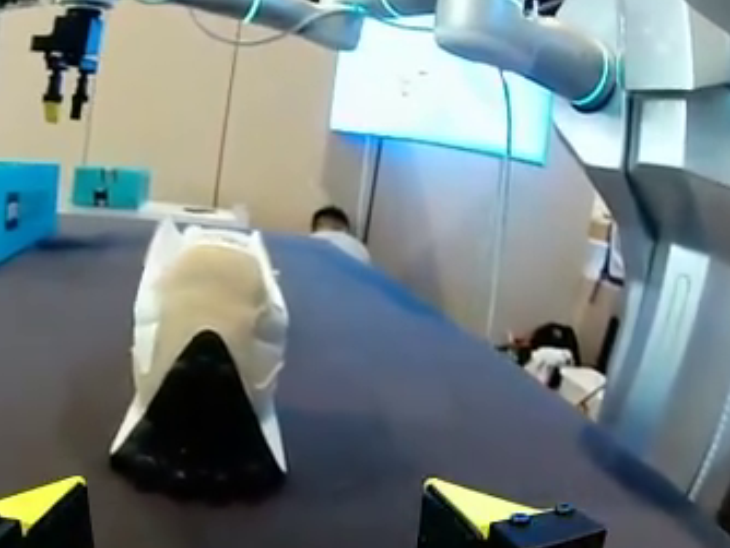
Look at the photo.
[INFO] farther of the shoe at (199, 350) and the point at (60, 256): The point at (60, 256).
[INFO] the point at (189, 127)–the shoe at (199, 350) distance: 2.38 m.
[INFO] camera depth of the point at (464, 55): 0.58 m.
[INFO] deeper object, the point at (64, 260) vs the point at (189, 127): The point at (189, 127).
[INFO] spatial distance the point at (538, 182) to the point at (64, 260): 2.64 m.
